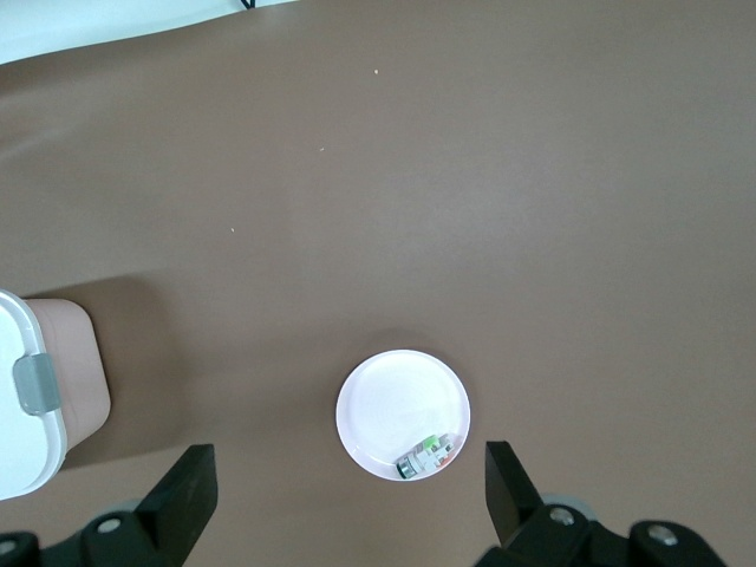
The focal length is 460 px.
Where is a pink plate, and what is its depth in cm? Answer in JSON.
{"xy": [391, 401], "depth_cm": 63.7}
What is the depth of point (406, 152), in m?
0.625
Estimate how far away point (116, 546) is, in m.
0.096
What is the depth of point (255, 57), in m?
0.624
